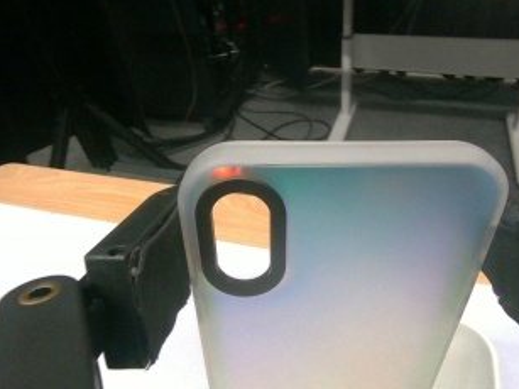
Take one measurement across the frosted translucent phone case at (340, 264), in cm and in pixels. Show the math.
Actual size ≈ 6.5 cm
Edge pixels: (188, 264), (480, 264)
Size in the image = 480 - 188 = 292 px
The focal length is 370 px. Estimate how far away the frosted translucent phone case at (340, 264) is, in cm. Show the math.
Distance from the camera = focal length · actual size / size in the image = 370 · 6.5 / 292 = 8.2 cm
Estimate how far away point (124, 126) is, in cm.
149.3
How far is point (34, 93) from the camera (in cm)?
131.6
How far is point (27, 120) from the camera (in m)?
1.31
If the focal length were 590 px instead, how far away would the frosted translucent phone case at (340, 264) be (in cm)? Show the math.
Distance from the camera = focal length · actual size / size in the image = 590 · 6.5 / 292 = 13.1 cm
